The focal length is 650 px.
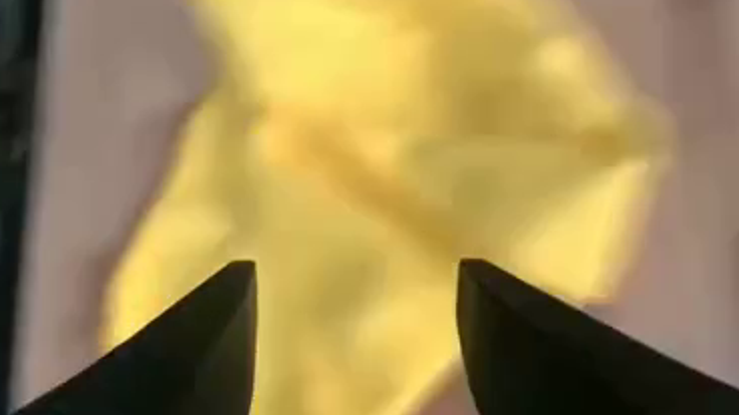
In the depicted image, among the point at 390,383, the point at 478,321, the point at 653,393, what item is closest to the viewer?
the point at 653,393

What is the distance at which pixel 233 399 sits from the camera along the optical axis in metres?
0.083

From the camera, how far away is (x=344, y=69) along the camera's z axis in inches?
11.33

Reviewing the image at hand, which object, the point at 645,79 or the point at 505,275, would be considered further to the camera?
the point at 645,79

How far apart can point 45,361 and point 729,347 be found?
0.298 meters

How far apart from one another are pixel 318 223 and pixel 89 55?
0.164m

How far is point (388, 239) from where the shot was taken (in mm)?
284

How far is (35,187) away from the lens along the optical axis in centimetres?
32.7

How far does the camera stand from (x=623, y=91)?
28.7 cm

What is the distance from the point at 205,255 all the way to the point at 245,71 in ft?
0.293

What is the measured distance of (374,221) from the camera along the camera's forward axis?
288 millimetres

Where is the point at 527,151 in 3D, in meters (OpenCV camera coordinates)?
(0.064, -0.024, 0.275)

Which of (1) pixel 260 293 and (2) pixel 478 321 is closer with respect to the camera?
(2) pixel 478 321

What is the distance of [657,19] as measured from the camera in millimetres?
291

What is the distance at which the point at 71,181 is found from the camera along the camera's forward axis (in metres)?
0.324

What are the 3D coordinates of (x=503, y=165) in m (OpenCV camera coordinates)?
(0.054, -0.018, 0.274)

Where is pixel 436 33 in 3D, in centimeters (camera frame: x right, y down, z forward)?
(2.9, -7.7, 28.6)

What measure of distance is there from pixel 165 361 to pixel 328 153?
0.754ft

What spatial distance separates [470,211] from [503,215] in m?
0.013

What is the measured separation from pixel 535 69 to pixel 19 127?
0.271 meters

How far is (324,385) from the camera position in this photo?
0.914ft

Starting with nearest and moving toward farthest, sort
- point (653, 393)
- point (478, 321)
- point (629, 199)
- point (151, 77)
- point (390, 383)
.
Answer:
point (653, 393) → point (478, 321) → point (629, 199) → point (390, 383) → point (151, 77)

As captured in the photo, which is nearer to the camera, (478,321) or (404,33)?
(478,321)
